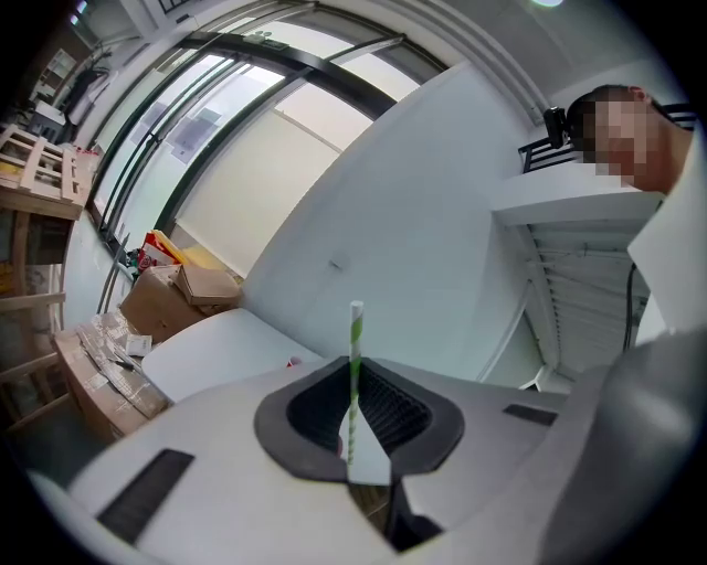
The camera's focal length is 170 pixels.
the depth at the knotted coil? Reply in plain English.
I can't find the knotted coil in this picture.
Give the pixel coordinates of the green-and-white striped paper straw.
(356, 370)
